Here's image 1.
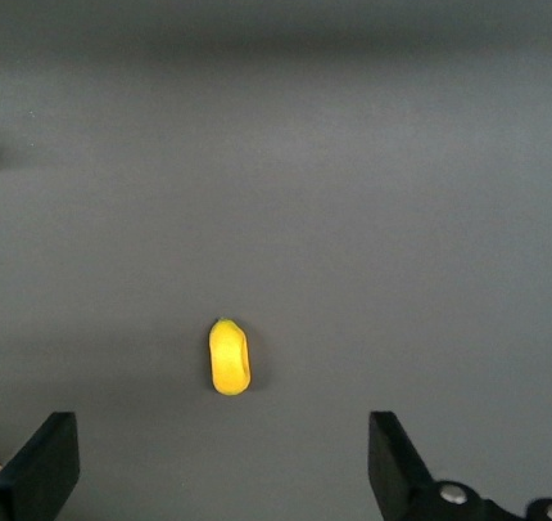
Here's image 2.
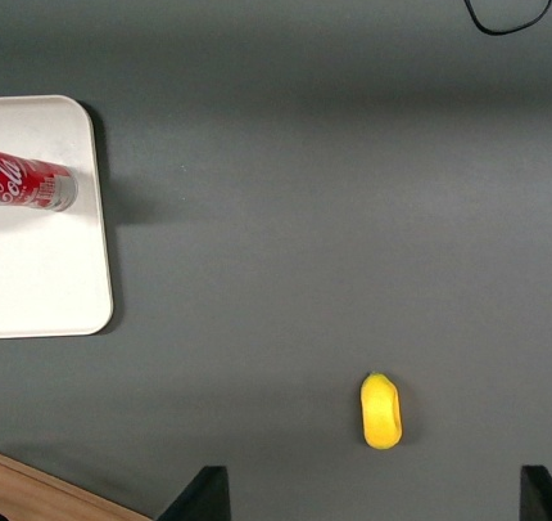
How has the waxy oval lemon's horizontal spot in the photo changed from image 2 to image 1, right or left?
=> left
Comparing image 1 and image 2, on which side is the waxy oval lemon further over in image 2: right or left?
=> right
